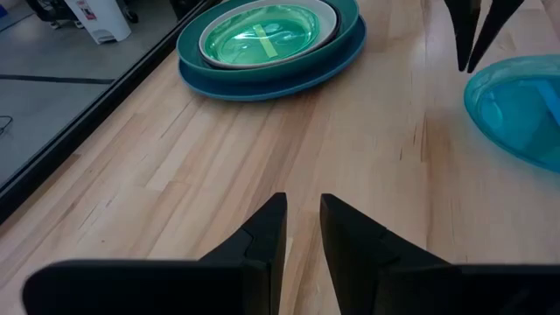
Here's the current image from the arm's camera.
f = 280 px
Where along the depth axis is point (331,254), counting from the camera?
Answer:
0.092 meters
Tell me which of point (149,41) and point (53,167) sits nearer to the lens.
Answer:
point (53,167)
camera to point (486,142) distance pls
Answer:
0.244 meters
